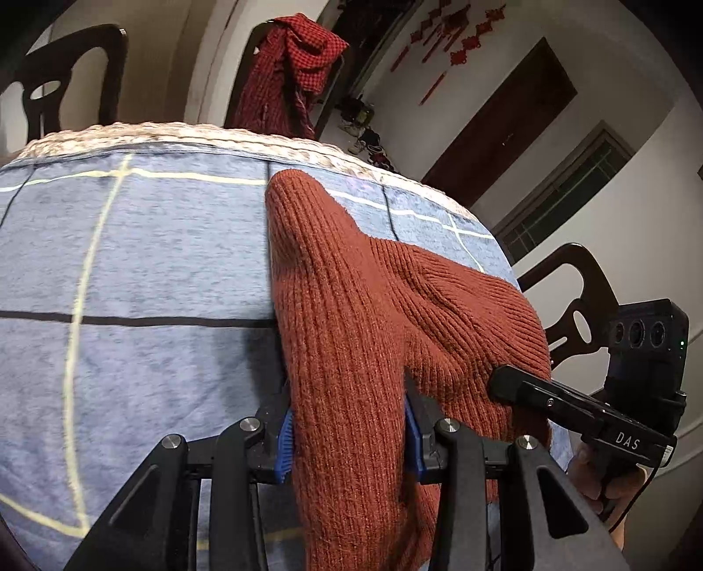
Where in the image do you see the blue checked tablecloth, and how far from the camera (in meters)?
(154, 264), 0.174 meters

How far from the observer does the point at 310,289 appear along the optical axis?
0.10 meters

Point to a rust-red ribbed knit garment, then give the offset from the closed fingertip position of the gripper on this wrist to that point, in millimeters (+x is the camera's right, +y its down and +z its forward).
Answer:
(352, 316), offset (2, -29, -34)

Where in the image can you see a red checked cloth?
(295,70)

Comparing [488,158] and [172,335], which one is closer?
[172,335]

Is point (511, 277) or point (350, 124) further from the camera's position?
point (350, 124)

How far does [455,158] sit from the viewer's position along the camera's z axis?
2046 mm

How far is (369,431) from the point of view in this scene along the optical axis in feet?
0.26

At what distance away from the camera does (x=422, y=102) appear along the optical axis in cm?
192.0

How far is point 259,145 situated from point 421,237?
0.26 m

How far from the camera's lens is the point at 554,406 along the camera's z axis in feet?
0.35

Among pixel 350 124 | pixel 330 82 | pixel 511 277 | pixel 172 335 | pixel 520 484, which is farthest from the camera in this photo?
pixel 350 124

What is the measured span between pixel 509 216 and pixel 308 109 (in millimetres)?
2438

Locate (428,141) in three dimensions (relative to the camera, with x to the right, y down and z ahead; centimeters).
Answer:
(71.9, -141.9, 201.9)

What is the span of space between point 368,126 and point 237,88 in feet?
7.73

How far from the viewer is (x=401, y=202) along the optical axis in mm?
368

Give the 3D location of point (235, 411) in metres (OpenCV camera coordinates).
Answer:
(-0.074, 0.073, 0.158)

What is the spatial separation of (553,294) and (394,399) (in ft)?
2.36

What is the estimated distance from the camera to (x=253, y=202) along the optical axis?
0.799 feet

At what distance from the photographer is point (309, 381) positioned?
0.09 meters
